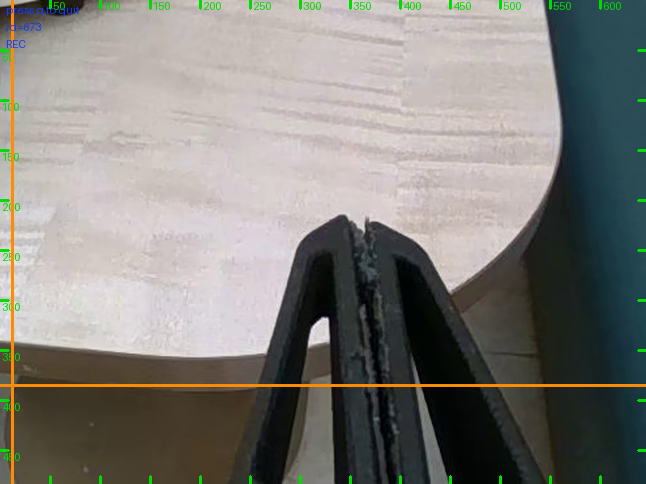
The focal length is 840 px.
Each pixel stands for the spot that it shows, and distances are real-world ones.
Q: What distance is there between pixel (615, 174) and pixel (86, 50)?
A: 57.7 centimetres
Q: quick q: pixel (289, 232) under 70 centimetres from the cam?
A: yep
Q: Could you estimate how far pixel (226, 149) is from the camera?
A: 34.2 centimetres
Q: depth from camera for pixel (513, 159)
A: 34.5 centimetres
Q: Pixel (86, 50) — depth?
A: 39.2 centimetres
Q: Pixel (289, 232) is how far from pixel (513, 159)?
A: 9.9 centimetres
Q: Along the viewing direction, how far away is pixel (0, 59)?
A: 38.8 centimetres
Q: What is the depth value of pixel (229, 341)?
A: 28.4 centimetres
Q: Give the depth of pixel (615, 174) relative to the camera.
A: 82.0 centimetres
